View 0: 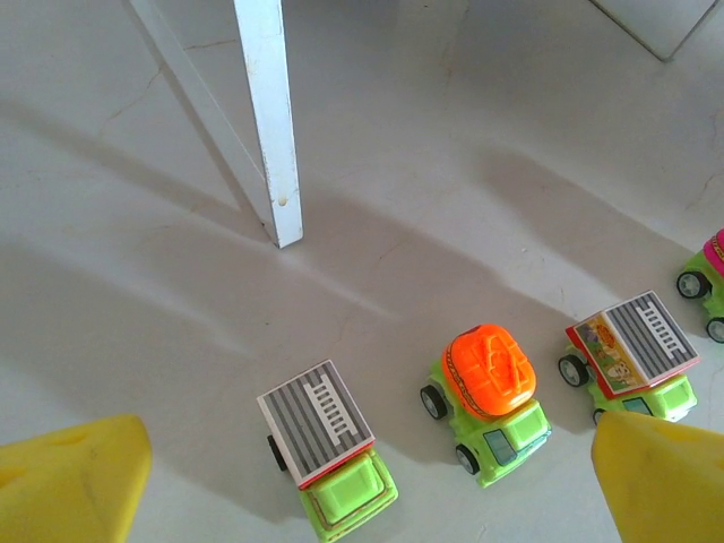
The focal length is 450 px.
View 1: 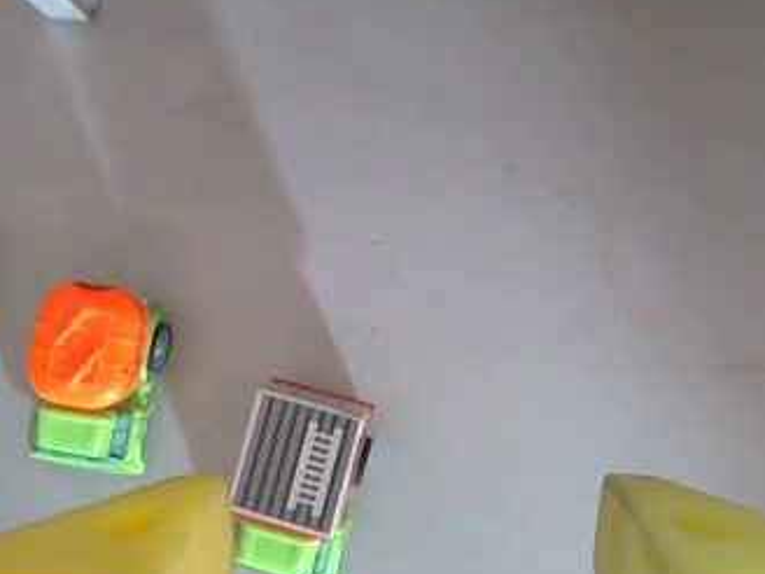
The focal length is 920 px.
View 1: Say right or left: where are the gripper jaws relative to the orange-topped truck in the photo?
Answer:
right
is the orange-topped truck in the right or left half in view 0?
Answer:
right
